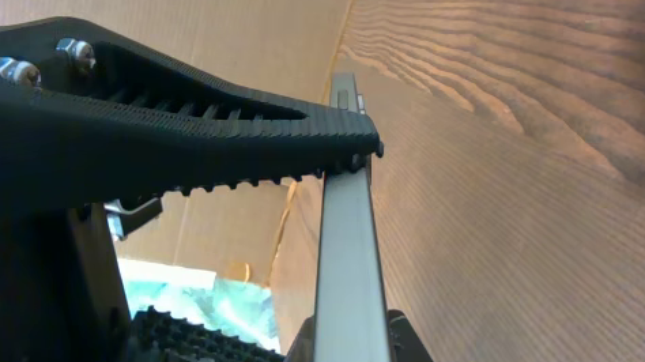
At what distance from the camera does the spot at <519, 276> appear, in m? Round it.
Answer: 0.24
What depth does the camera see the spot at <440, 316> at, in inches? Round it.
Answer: 12
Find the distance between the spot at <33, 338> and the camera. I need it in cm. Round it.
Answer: 10
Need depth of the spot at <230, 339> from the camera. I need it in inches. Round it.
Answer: 6
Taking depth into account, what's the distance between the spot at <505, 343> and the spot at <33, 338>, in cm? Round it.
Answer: 22
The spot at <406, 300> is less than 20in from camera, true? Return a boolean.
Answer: true
